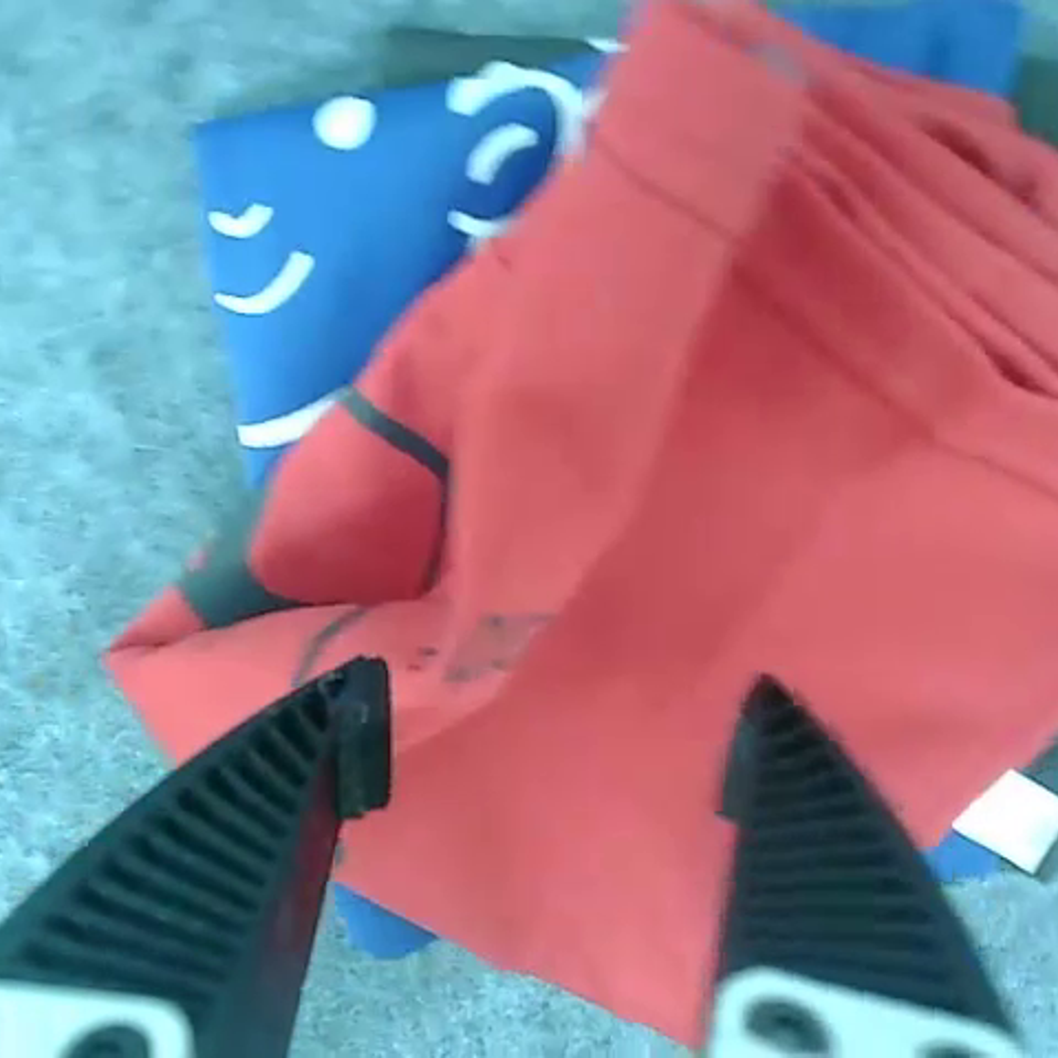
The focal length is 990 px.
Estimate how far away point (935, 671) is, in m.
0.179
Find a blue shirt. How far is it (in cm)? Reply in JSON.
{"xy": [375, 197], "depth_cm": 17.2}
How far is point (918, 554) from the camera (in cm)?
17.5
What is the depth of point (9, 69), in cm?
19.0
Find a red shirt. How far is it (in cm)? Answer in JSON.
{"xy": [728, 510], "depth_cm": 17.5}
